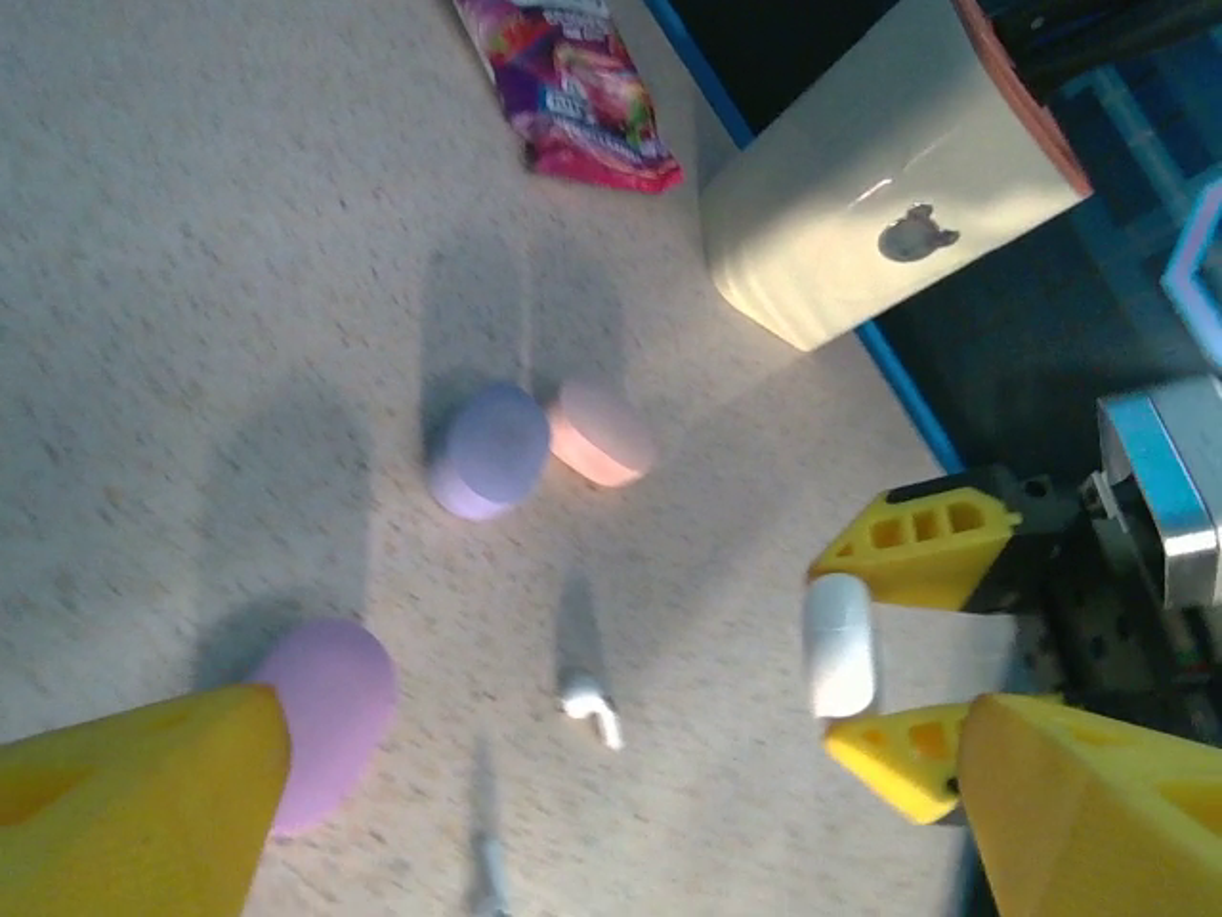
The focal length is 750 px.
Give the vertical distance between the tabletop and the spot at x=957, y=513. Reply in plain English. It's 5.9 inches up.
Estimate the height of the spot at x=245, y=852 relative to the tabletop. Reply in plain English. Its height is 5.3 inches.
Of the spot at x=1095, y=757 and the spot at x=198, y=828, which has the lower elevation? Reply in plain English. The spot at x=198, y=828 is lower.
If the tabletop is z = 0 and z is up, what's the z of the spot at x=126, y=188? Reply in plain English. It's 0.0 inches up.
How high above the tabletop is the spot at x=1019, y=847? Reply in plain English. It's 7.8 inches up.
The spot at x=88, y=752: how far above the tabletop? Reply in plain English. Its height is 5.9 inches.
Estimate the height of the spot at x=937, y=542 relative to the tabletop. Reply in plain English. It's 5.7 inches up.
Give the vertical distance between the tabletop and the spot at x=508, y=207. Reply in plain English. It's 0.0 inches up.
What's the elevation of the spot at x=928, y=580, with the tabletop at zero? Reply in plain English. It's 5.2 inches up.
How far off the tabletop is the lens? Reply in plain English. The camera is at 9.4 inches.
